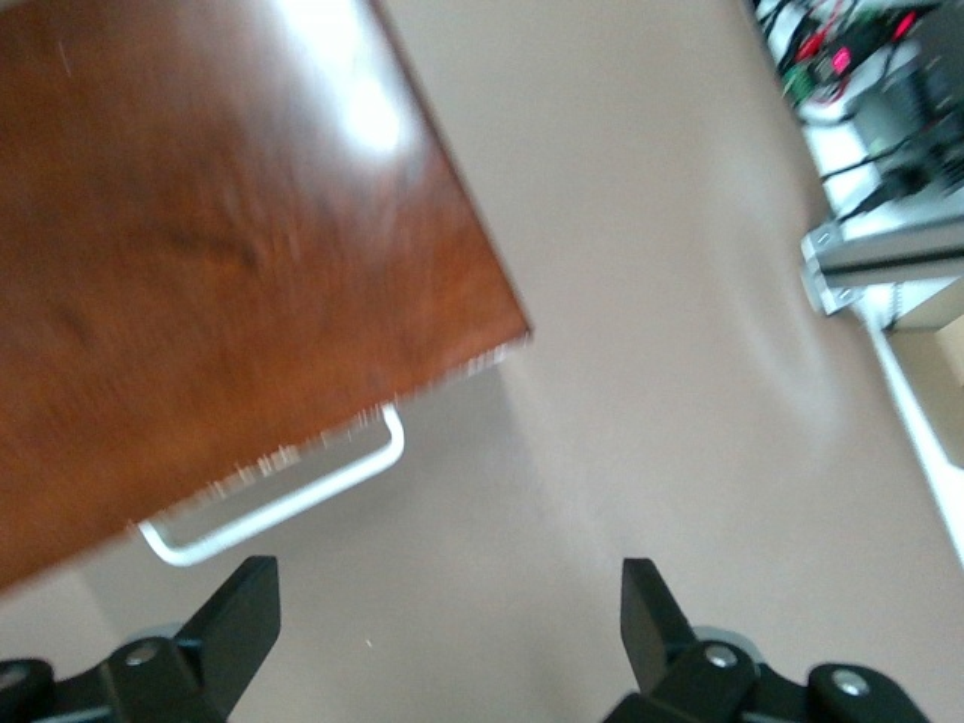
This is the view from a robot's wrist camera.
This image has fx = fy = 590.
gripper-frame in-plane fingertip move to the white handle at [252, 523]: 19.2 cm to the left, then 10.1 cm down
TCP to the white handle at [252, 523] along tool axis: 32.9 cm
